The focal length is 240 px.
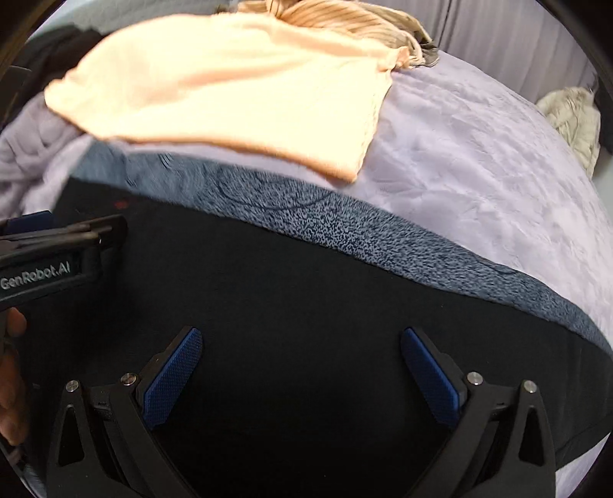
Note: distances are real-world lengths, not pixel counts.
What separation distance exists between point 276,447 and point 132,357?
3.18 inches

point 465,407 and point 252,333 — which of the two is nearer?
point 465,407

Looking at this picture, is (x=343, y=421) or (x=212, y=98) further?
(x=212, y=98)

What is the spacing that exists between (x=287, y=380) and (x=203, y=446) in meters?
0.051

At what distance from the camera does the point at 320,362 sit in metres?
0.095

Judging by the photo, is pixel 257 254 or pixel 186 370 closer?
pixel 186 370

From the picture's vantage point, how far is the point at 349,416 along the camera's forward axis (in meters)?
0.084

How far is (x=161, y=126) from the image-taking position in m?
0.126

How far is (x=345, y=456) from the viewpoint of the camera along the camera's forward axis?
0.243 ft

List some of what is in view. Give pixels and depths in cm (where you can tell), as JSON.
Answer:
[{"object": "black pants", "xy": [306, 306], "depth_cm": 10.5}, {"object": "cream jacket", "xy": [575, 122]}]

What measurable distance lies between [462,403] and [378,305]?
0.061 meters

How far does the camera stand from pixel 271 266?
0.369 ft

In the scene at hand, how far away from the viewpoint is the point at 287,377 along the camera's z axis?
0.092 meters

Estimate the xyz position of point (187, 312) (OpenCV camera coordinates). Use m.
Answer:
(-0.054, 0.024, 0.102)

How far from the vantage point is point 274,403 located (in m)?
0.087

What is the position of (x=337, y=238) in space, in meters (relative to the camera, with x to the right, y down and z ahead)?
(0.018, -0.012, 0.116)

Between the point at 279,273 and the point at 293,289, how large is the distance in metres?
0.010

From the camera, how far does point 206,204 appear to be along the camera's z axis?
12.3 centimetres
